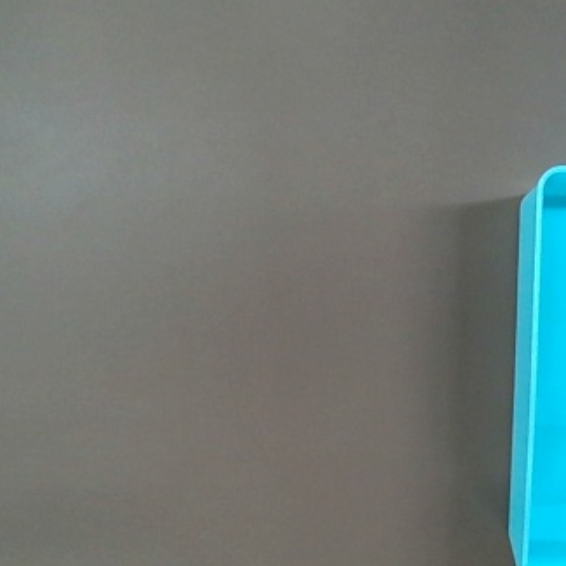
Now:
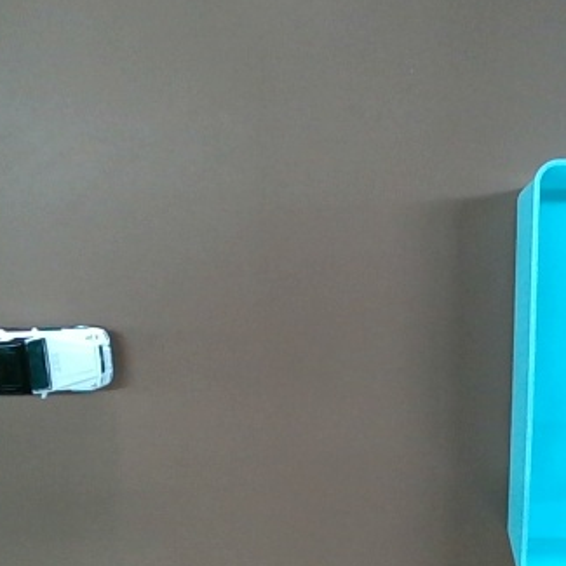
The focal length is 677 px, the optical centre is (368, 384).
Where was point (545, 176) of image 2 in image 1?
[548, 183]
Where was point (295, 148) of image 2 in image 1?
[300, 153]
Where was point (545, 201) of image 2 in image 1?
[548, 207]
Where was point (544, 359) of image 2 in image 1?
[545, 363]
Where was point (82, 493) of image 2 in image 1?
[85, 493]
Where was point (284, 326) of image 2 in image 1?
[288, 328]
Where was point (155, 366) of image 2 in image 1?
[159, 367]
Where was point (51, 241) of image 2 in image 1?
[57, 242]
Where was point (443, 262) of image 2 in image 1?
[446, 266]
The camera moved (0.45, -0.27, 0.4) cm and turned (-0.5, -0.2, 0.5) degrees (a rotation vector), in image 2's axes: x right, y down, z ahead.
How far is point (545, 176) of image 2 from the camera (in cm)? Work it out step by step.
In image 1: (548, 183)
Lens distortion: small
Corrected for the turn = (548, 183) rotated by (0.5, 0.2, -0.5) degrees = (549, 175)
Parallax in x = 549 - 545 = 4 px, too small to triangulate
Depth ≈ 47.5 cm
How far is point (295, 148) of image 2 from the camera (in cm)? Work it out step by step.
In image 1: (300, 153)
Lens distortion: small
Corrected for the turn = (300, 153) rotated by (0.5, 0.2, -0.5) degrees = (300, 147)
Parallax in x = 300 - 295 = 5 px, too small to triangulate
Depth ≈ 52.9 cm
